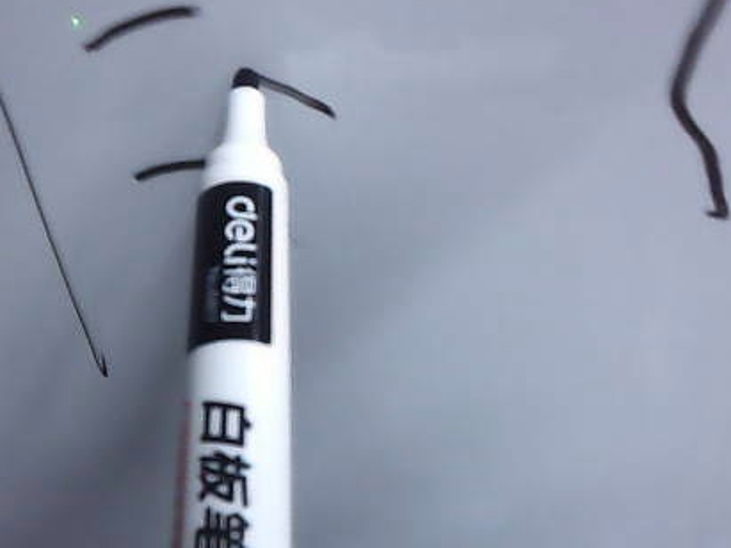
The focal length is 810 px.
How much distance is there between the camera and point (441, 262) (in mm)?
159

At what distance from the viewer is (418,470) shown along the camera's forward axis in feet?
0.651

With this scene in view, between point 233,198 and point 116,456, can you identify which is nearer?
point 233,198

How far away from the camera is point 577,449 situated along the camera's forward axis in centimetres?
17.7

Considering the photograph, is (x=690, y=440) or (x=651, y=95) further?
(x=690, y=440)

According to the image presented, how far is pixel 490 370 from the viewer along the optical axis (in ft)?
0.562

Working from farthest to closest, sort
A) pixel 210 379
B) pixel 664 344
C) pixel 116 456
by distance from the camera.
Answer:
pixel 116 456 > pixel 664 344 > pixel 210 379

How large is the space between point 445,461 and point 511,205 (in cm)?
7.4

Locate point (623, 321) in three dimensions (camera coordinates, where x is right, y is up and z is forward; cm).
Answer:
(4.8, -0.9, 15.3)

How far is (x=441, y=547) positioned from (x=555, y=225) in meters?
0.107

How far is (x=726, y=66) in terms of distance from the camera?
0.402 feet

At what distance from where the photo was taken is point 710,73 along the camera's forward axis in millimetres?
124

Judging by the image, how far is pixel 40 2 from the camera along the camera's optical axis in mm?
153

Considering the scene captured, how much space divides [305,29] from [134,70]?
3.8cm

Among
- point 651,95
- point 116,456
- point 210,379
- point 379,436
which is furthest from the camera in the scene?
point 116,456

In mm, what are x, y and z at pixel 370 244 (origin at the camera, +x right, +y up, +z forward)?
(1, 6, 162)

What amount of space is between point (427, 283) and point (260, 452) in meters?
0.072

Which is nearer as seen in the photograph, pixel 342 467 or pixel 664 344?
pixel 664 344

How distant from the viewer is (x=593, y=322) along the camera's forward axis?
0.156 meters

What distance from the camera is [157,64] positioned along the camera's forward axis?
153mm

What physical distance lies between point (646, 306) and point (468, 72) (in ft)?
0.176

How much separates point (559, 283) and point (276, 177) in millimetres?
59

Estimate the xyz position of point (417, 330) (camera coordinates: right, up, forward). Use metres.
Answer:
(0.011, -0.012, 0.171)
